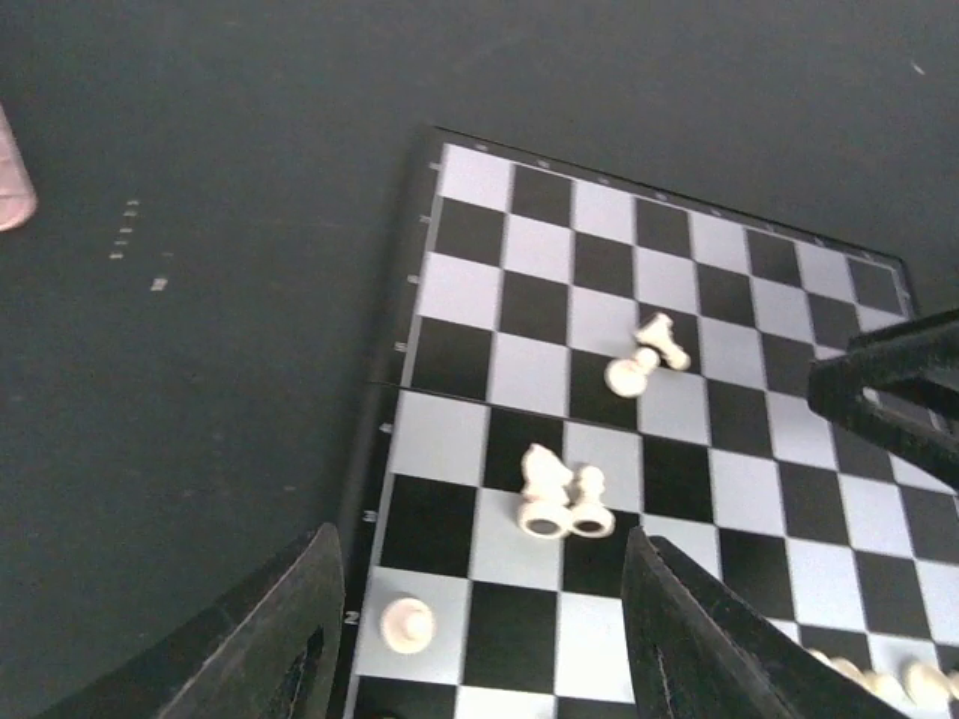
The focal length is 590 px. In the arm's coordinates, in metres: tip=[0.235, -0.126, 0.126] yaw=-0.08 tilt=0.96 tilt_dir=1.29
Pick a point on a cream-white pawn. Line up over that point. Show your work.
Cream-white pawn: at (408, 625)
Where the gripper would land: (399, 615)
Error right in the image: about 0.002 m
Error up in the image: about -0.003 m
Image right, in the arm's axes = (cos(yaw), sin(yaw)) = (cos(-0.08), sin(-0.08)) = (0.997, -0.080)
Image up, in the arm's axes = (-sin(yaw), cos(yaw)) = (0.080, 0.997)
Move = error right * image right + error up * image up = 0.002 * (0.997, -0.080) + (-0.003) * (0.080, 0.997) = (0.002, -0.003) m
New position = tip + move = (0.235, -0.126) + (0.002, -0.003) = (0.237, -0.129) m
Length of the move = sqrt(0.002^2 + (-0.003)^2) = 0.004 m
Lined up before the move (within 0.02 m)? 0.004 < 0.02, so yes
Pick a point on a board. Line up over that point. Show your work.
Board: at (534, 261)
Where the gripper would land: (399, 615)
Error right in the image: about 0.048 m
Error up in the image: about 0.146 m
Image right, in the arm's axes = (cos(yaw), sin(yaw)) = (cos(-0.08), sin(-0.08)) = (0.997, -0.080)
Image up, in the arm's axes = (-sin(yaw), cos(yaw)) = (0.080, 0.997)
Move = error right * image right + error up * image up = 0.048 * (0.997, -0.080) + 0.146 * (0.080, 0.997) = (0.060, 0.142) m
New position = tip + move = (0.235, -0.126) + (0.060, 0.142) = (0.295, 0.016) m
Length of the move = sqrt(0.060^2 + 0.142^2) = 0.154 m
Lined up before the move (within 0.02 m)? 0.154 >= 0.02, so no
